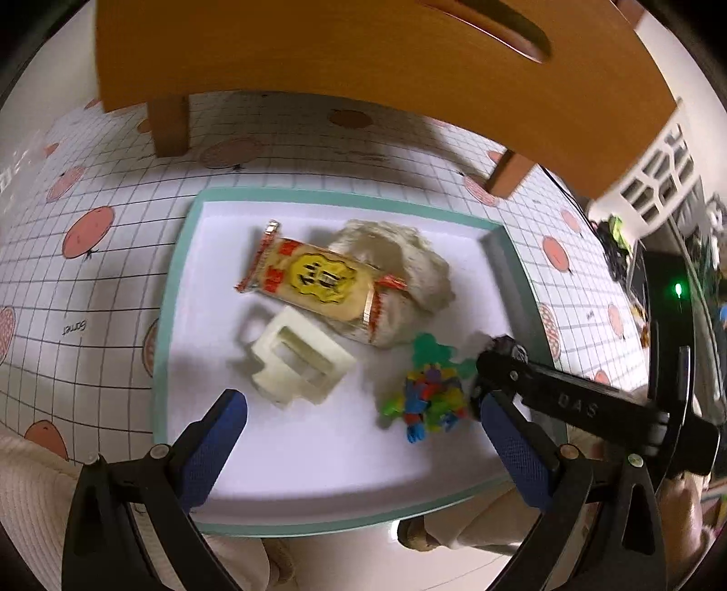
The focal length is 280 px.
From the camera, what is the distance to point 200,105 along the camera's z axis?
0.914 feet

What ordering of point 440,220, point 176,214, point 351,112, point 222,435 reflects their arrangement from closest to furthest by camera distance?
point 222,435, point 176,214, point 440,220, point 351,112

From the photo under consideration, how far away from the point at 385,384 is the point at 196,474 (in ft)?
0.449

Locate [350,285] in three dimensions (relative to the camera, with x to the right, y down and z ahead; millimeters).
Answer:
(-7, -15, 158)

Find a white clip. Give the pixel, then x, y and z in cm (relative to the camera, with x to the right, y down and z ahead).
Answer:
[300, 359], at (-4.0, 3.1, 17.4)

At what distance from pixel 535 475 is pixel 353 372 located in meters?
0.133

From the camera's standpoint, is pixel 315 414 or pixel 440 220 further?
pixel 440 220

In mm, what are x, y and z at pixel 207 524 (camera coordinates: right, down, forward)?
(-90, 124, 108)

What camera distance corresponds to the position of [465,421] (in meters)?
0.186

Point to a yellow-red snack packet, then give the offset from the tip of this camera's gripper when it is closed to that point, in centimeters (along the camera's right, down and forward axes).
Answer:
(318,282), offset (-2.5, -5.2, 2.8)

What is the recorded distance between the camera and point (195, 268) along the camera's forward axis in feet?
0.584

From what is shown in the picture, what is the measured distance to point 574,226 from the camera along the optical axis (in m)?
0.412

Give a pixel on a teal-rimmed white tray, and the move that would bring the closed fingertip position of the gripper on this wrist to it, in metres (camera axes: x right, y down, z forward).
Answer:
[177,296], offset (-0.124, -0.045, 0.027)

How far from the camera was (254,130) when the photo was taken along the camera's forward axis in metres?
0.270

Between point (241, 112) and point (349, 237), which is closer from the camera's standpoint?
point (349, 237)

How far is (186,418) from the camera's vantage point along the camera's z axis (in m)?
0.137

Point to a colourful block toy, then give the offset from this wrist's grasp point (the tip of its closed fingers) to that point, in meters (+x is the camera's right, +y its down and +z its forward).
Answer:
[430,396], offset (0.038, 0.013, 0.019)

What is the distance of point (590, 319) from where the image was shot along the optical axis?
0.297 metres

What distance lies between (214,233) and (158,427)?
0.490ft

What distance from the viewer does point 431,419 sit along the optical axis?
0.151 meters

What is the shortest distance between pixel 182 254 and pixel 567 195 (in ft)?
2.361

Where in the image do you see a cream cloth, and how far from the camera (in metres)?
[409, 268], 0.172 metres
